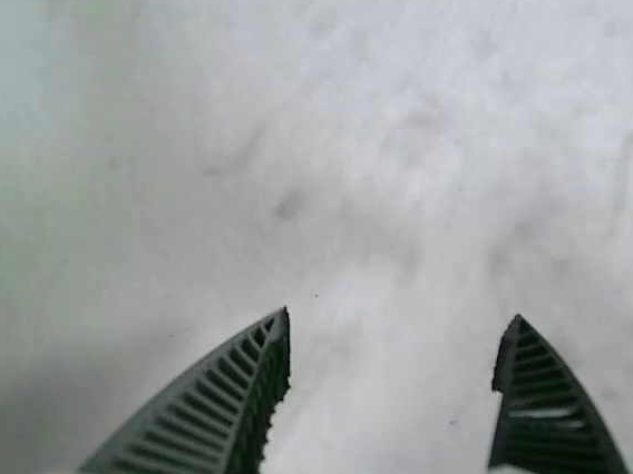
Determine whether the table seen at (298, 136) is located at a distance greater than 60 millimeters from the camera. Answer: yes
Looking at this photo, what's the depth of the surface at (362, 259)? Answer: 147 millimeters from the camera.
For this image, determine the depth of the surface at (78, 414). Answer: Roughly 147 millimeters.
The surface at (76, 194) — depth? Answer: Approximately 148 millimeters.
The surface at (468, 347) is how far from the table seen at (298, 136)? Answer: I'd say 78 millimeters.
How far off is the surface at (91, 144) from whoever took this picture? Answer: The depth is 148 millimeters.
